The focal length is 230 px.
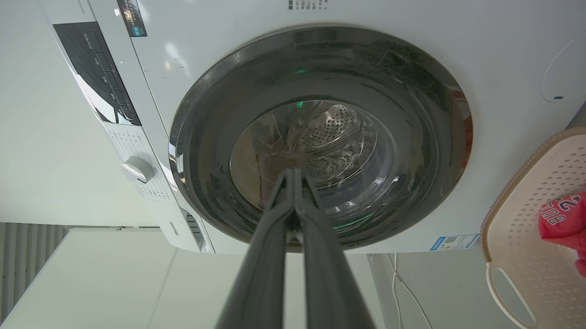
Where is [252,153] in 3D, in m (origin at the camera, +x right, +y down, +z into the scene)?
(-0.071, -0.016, 0.427)

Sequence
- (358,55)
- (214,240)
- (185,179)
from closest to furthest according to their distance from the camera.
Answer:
(358,55), (185,179), (214,240)

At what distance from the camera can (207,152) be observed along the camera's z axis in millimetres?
359

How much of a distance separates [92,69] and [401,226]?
0.628m

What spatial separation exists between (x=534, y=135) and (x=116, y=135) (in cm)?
76.6

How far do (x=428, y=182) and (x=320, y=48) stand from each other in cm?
30.5

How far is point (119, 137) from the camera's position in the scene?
40.5 cm

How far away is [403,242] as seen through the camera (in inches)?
23.02

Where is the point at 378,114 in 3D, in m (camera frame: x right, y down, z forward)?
(0.129, -0.070, 0.332)

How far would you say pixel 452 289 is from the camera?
740 mm

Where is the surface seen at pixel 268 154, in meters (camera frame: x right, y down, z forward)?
(-0.045, -0.016, 0.443)

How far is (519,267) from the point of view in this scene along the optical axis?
1.358 ft

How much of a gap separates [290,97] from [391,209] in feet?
1.041

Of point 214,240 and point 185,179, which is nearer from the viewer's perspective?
point 185,179

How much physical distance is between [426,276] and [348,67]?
0.963 m

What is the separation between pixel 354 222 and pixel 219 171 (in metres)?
0.312

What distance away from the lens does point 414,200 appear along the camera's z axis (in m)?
0.433

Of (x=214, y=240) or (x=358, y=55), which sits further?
(x=214, y=240)

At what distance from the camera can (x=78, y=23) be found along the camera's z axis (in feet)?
0.999

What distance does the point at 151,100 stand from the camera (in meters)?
0.355

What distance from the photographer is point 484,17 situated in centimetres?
28.5

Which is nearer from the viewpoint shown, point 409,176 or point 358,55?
point 358,55

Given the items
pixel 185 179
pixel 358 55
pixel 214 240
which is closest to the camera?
pixel 358 55
